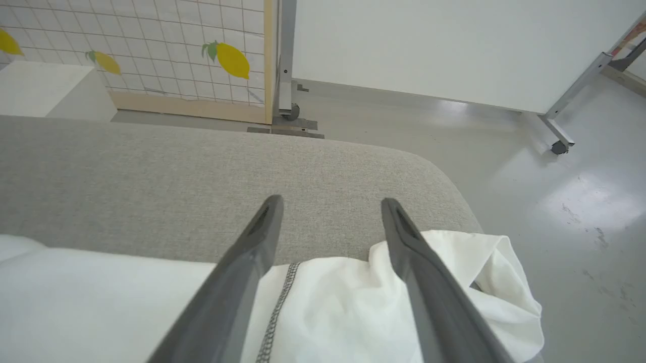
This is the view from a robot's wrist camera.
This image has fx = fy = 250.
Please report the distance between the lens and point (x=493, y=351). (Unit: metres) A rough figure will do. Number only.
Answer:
0.05
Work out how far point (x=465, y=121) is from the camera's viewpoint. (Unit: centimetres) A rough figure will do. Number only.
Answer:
102
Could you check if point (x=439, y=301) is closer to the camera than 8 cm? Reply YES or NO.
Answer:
YES
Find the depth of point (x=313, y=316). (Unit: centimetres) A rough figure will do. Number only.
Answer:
16
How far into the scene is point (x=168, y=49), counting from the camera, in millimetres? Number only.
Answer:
612
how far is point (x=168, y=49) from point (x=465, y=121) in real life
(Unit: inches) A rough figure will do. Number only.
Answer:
42
